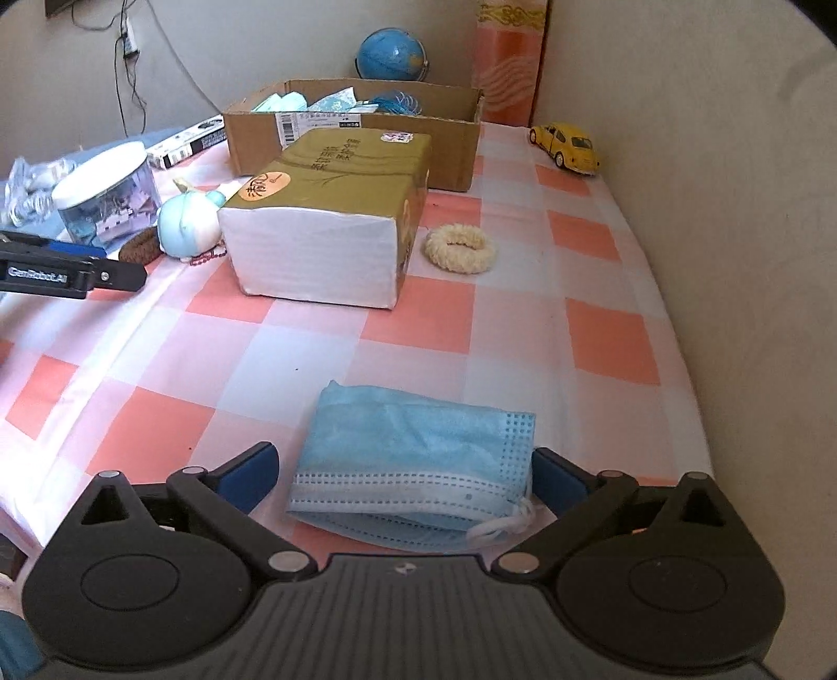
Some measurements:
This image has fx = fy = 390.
Query: Which way does the yellow toy car travel if it's shoved inward, toward the photo's middle, left or right?
Result: left
Query: For an observer way out past the folded blue face mask and the gold tissue pack, facing the camera, which would be the background object, the folded blue face mask or the gold tissue pack?
Result: the folded blue face mask
Query: Scanning the image column by column from left to right, which do you reach first, the gold tissue pack or the yellow toy car?
Result: the gold tissue pack
Query: If the cream scrunchie were pushed toward the left edge of the photo, would it get horizontally farther from the gold tissue pack?
Result: no
Query: Would an on-camera flash light the gold tissue pack less strongly than the folded blue face mask?
Result: yes
